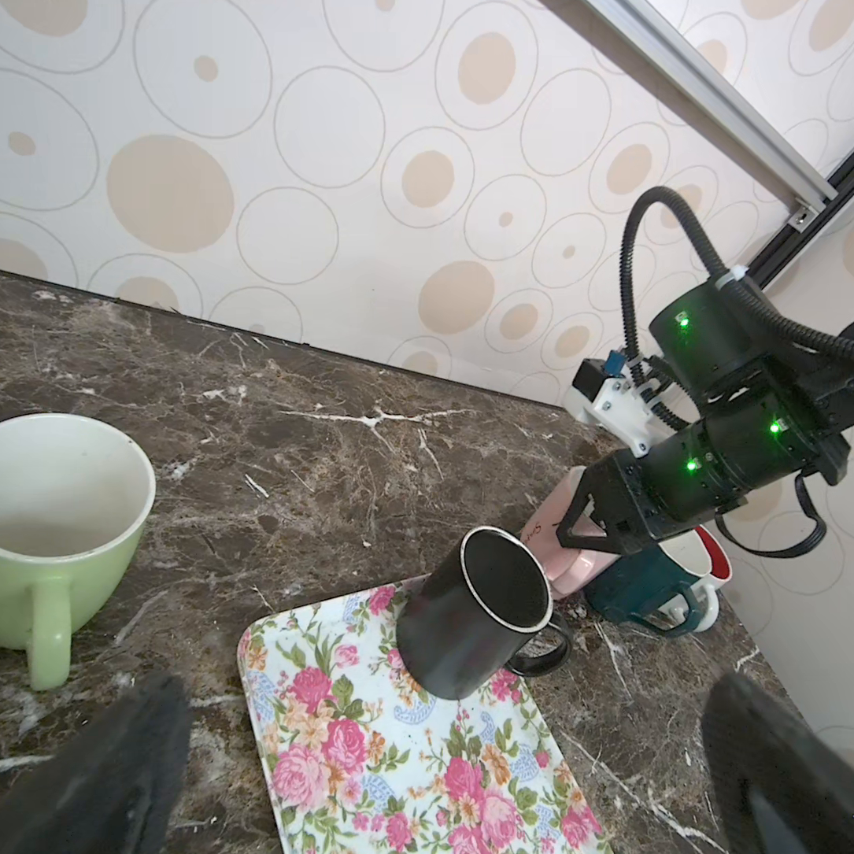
After swapping the black mug with the handle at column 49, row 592, is the black mug on the right or left side of the handle, as seen by the camera? -> Left.
To bring the camera into contact with one of the handle or the black mug, which needs less travel? -> The handle.
Compared with panning right, does panning the camera left carry less or more chance of the handle blocking the middle of the view? -> More.
In a depth map where nearer surfaces are rendered brighter, which of the handle or the black mug would appear darker? -> The black mug.
